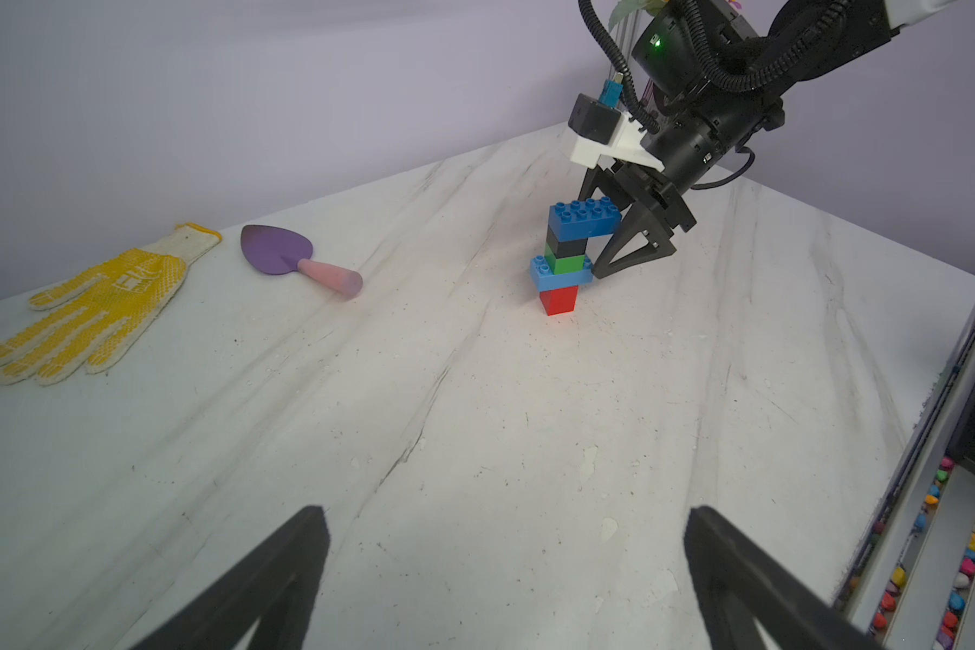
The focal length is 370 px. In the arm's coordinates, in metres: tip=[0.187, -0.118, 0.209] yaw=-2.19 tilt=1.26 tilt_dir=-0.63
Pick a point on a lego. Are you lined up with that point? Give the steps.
Lego: at (579, 220)
Going straight down, the gripper lands at: (508, 637)
Offset right in the image ≈ 0.067 m
Offset up in the image ≈ 0.283 m
Image right, in the arm's axes = (cos(yaw), sin(yaw)) = (cos(-2.19), sin(-2.19)) = (-0.580, -0.814)
Image up, in the arm's axes = (-sin(yaw), cos(yaw)) = (0.814, -0.580)
Move = offset right × image right + offset up × image up = 0.067 × (-0.580, -0.814) + 0.283 × (0.814, -0.580) = (0.192, -0.219) m
Goal = tip + move = (0.187, -0.118) + (0.192, -0.219) = (0.379, -0.337) m
Distance to move = √(0.192² + (-0.219)²) = 0.291 m
Lined up (within 0.02 m)? 0.291 ≥ 0.02, so no
